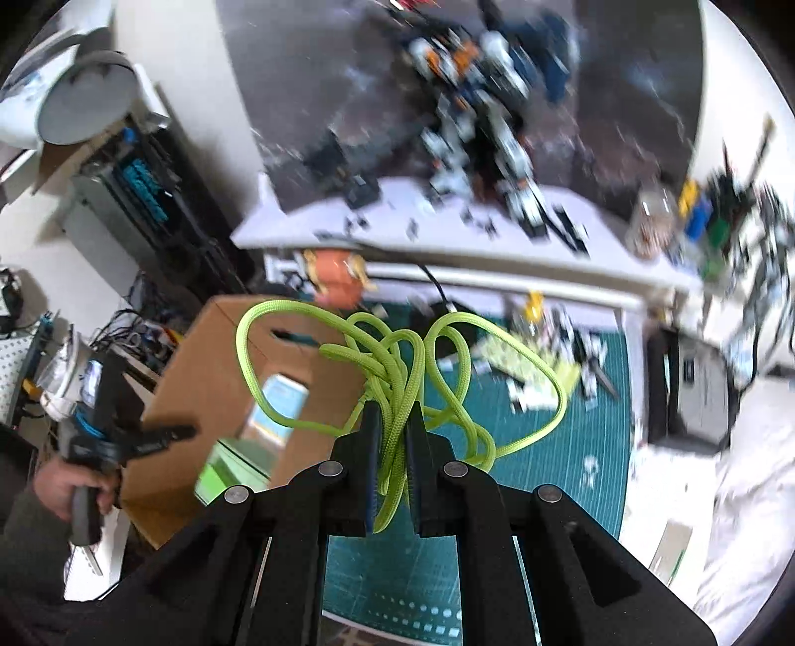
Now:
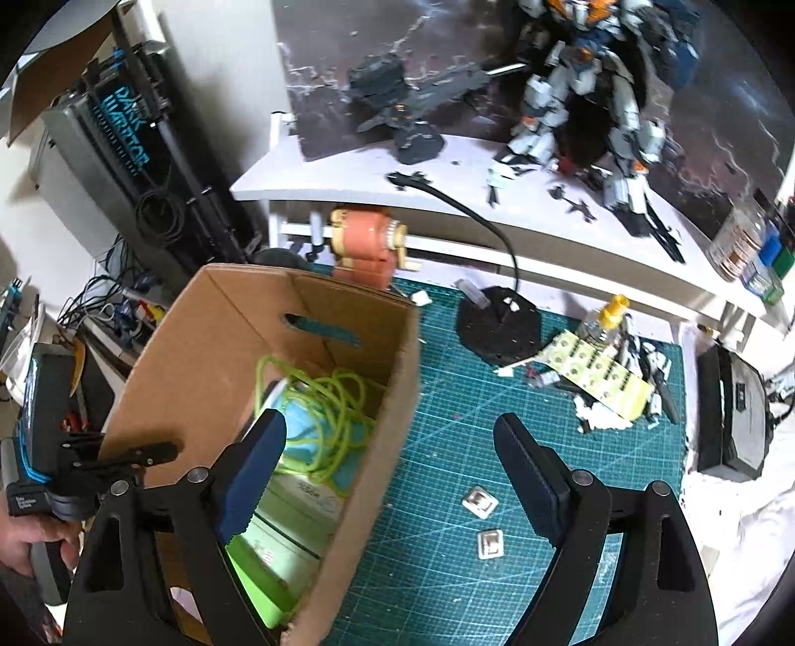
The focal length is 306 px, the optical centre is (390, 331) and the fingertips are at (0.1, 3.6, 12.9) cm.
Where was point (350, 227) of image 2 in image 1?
[320, 263]
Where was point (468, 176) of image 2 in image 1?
[400, 214]
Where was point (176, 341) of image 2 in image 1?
[193, 354]
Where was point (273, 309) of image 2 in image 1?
[267, 328]
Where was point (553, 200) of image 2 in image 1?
[464, 226]
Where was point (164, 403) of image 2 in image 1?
[186, 398]
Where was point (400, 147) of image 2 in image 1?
[348, 198]
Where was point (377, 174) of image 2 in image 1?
[334, 221]
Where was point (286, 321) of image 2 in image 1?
[275, 335]
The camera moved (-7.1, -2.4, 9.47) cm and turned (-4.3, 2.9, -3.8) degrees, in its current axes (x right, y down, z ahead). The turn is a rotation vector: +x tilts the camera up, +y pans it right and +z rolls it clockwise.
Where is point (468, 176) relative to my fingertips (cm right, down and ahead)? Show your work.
Same point in image 1: (400, 214)
Lens distortion: too large to triangulate
Depth ~ 25.2 cm
Right of the camera ~ 7.3 cm
Down from the camera ~ -14.5 cm
Offset = (right, down, depth) - fingertips = (7.3, -14.5, 25.2) - (0.1, 3.6, 12.9) = (7.2, -18.1, 12.3) cm
Between the fingers? no
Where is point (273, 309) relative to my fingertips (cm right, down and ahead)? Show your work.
Same point in image 1: (267, 328)
Lens distortion: too large to triangulate
Depth ~ 24.5 cm
Right of the camera ~ -9.9 cm
Down from the camera ~ -1.9 cm
Offset = (right, down, depth) - fingertips = (-9.9, -1.9, 24.5) - (0.1, 3.6, 12.9) = (-10.0, -5.5, 11.6) cm
Between the fingers? no
